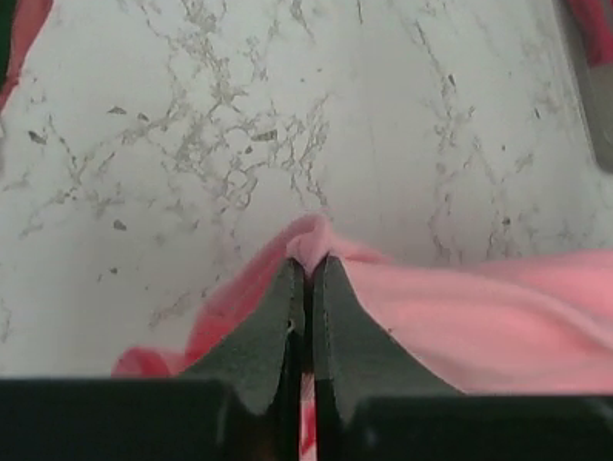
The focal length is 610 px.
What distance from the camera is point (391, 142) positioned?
58.9cm

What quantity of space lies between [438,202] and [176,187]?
26.4 cm

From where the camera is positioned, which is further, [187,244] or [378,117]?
[378,117]

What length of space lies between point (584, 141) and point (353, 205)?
354mm

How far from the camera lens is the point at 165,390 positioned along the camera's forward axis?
3.4cm

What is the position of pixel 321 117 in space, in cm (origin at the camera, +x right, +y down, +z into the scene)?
(1.4, -10.5, 55.7)

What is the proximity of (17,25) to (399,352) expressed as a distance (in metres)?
0.453

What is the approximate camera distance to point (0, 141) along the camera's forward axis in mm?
428

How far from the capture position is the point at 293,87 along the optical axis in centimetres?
54.9

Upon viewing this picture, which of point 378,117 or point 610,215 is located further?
point 610,215

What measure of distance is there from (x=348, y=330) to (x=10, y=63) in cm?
42.5

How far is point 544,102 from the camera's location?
707mm

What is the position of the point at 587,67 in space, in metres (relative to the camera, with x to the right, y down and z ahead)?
(0.363, -0.211, 0.758)

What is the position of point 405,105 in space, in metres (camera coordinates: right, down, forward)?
(0.101, -0.127, 0.607)

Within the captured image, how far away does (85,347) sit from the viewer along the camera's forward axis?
431 mm

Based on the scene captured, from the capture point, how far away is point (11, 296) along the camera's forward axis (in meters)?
0.415

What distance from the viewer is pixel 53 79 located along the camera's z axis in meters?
0.452

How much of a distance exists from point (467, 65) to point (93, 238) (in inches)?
17.34

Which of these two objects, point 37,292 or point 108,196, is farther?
point 108,196

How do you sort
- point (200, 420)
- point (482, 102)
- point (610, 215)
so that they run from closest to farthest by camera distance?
point (200, 420), point (482, 102), point (610, 215)

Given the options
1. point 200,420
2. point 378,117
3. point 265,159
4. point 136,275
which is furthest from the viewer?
point 378,117

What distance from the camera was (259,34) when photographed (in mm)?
543

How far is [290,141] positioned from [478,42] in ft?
0.938
